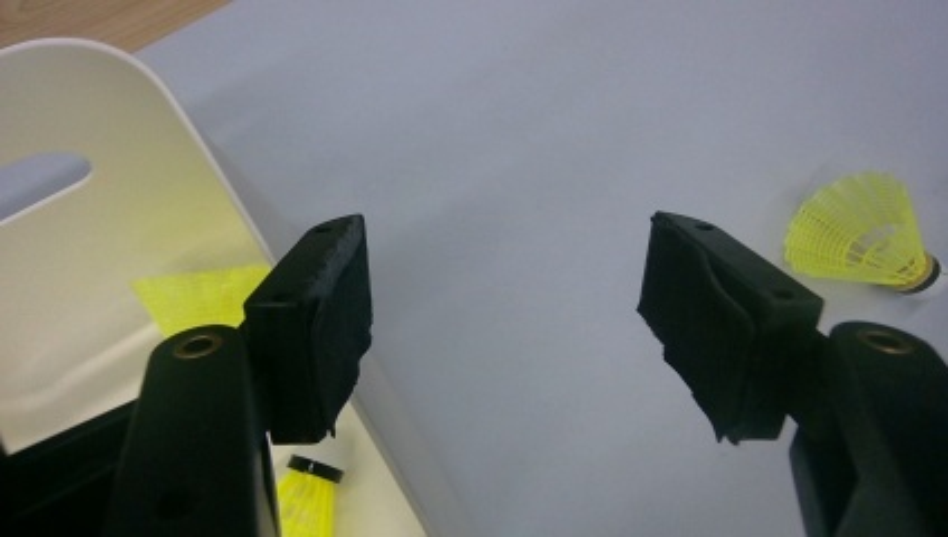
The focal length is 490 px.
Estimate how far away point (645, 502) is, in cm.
25.9
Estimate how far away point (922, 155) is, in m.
0.316
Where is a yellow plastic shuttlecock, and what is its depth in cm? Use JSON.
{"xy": [855, 238], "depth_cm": 28.5}
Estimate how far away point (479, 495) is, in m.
0.253
